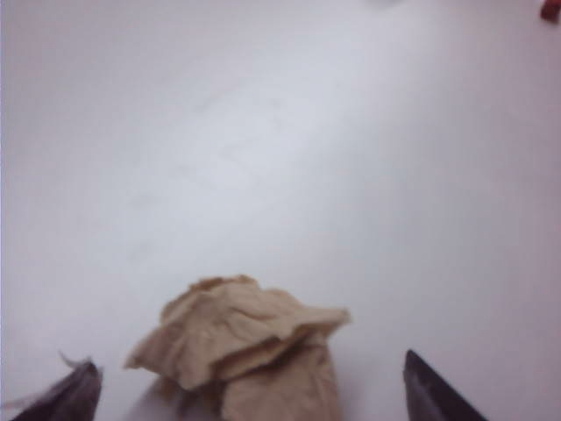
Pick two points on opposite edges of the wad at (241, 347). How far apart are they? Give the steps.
Real span ~ 6.0 cm
Opposite edges: (140, 341), (330, 354)
Span in the image = sqrt((330 - 140)**2 + (354 - 341)**2) = 190 px
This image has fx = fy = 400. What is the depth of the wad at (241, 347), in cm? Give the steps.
Depth = focal length * real span / span in the image = 400 * 6.0 / 190 = 12.6 cm
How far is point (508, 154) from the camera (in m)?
0.256
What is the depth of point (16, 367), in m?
0.140
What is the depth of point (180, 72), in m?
0.235
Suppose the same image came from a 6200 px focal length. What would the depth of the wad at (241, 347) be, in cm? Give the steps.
Depth = focal length * real span / span in the image = 6200 * 6.0 / 190 = 195.8 cm
